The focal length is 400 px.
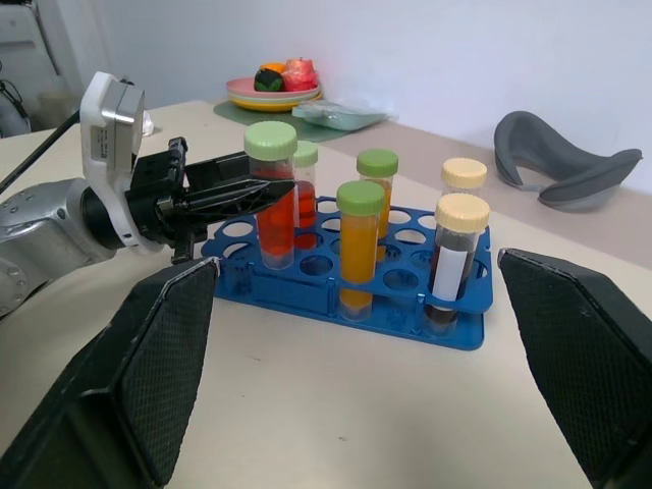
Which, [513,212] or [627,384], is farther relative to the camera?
[513,212]

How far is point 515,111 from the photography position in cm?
54.8

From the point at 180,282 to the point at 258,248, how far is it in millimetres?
264

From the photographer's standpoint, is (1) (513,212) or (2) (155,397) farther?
(1) (513,212)

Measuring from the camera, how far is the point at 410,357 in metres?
0.302

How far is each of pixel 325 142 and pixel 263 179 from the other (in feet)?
1.465

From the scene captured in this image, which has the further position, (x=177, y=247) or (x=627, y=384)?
(x=177, y=247)

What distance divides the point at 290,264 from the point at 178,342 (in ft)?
0.825

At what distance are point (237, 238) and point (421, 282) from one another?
0.159 m

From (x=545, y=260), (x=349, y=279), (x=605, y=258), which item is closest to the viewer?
(x=545, y=260)

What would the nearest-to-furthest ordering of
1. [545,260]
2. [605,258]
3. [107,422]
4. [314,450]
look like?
[107,422], [545,260], [314,450], [605,258]

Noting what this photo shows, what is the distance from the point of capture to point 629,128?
1.664 feet

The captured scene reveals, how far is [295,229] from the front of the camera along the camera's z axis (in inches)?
14.19

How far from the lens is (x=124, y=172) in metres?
0.239

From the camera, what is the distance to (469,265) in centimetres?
27.2

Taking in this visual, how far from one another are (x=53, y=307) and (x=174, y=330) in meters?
0.335

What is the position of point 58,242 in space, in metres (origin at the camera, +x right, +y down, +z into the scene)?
(-0.168, -0.005, 0.261)

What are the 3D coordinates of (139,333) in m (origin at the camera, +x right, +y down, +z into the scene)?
(-0.028, 0.013, 0.063)

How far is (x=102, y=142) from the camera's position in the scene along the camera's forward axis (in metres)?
0.217

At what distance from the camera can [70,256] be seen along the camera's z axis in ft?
0.886

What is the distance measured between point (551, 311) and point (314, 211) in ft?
0.968

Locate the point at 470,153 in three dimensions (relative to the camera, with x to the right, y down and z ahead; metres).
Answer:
(0.244, -0.154, 0.634)

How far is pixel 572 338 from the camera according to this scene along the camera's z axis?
0.238ft
